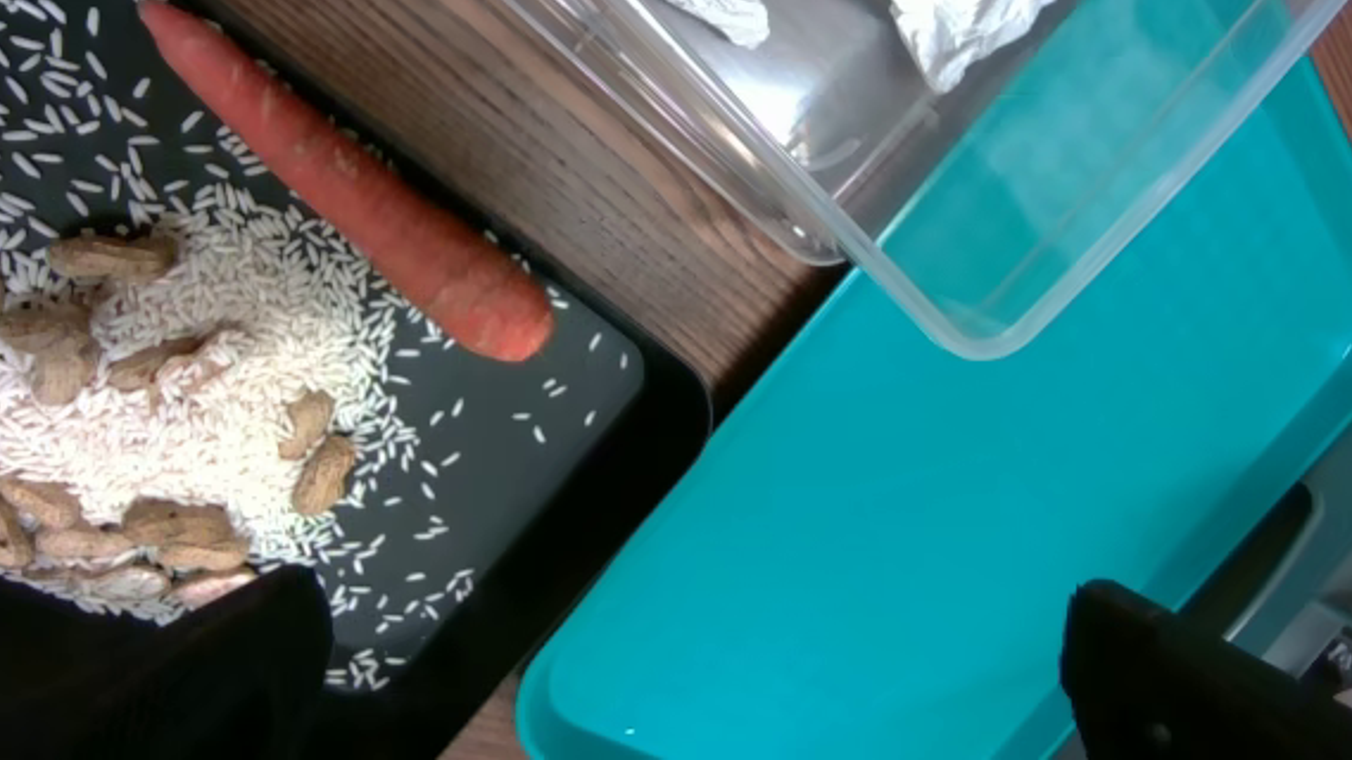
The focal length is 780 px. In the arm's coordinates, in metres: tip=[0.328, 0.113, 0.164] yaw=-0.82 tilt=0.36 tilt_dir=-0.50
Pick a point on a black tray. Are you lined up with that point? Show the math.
Black tray: pixel (34, 640)
Going straight down, the gripper lands at: (527, 291)
Gap right in the picture ≈ -0.148 m
Gap up in the picture ≈ -0.101 m
Picture right, in the arm's axes = (cos(yaw), sin(yaw)) = (cos(-0.82), sin(-0.82)) = (0.682, -0.731)
Picture up, in the arm's axes = (-sin(yaw), cos(yaw)) = (0.731, 0.682)
Move = gap right * picture right + gap up * picture up = -0.148 * (0.682, -0.731) + (-0.101) * (0.731, 0.682) = (-0.175, 0.039) m
New position = tip + move = (0.328, 0.113) + (-0.175, 0.039) = (0.153, 0.152) m
Distance to move = sqrt((-0.175)^2 + 0.039^2) = 0.179 m
Lined up (within 0.02 m)? 0.179 >= 0.02, so no
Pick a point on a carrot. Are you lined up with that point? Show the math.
Carrot: pixel (440, 262)
Going straight down, the gripper lands at: (527, 291)
Gap right in the picture ≈ -0.022 m
Gap up in the picture ≈ 0.010 m
Picture right, in the arm's axes = (cos(yaw), sin(yaw)) = (cos(-0.82), sin(-0.82)) = (0.682, -0.731)
Picture up, in the arm's axes = (-sin(yaw), cos(yaw)) = (0.731, 0.682)
Move = gap right * picture right + gap up * picture up = -0.022 * (0.682, -0.731) + 0.010 * (0.731, 0.682) = (-0.008, 0.023) m
New position = tip + move = (0.328, 0.113) + (-0.008, 0.023) = (0.320, 0.136) m
Distance to move = sqrt((-0.008)^2 + 0.023^2) = 0.024 m
Lined up (within 0.02 m)? 0.024 >= 0.02, so no
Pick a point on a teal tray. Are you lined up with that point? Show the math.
Teal tray: pixel (820, 616)
Going straight down, the gripper lands at: (527, 291)
Gap right in the picture ≈ 0.122 m
Gap up in the picture ≈ -0.168 m
Picture right, in the arm's axes = (cos(yaw), sin(yaw)) = (cos(-0.82), sin(-0.82)) = (0.682, -0.731)
Picture up, in the arm's axes = (-sin(yaw), cos(yaw)) = (0.731, 0.682)
Move = gap right * picture right + gap up * picture up = 0.122 * (0.682, -0.731) + (-0.168) * (0.731, 0.682) = (-0.040, -0.204) m
New position = tip + move = (0.328, 0.113) + (-0.040, -0.204) = (0.288, -0.091) m
Distance to move = sqrt((-0.040)^2 + (-0.204)^2) = 0.208 m
Lined up (within 0.02 m)? 0.208 >= 0.02, so no
